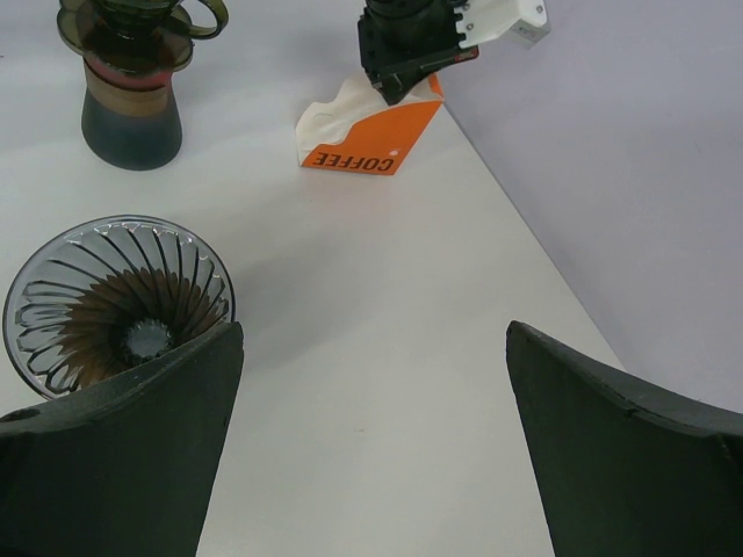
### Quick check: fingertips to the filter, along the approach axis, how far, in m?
about 0.096 m

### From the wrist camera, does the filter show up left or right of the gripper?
left

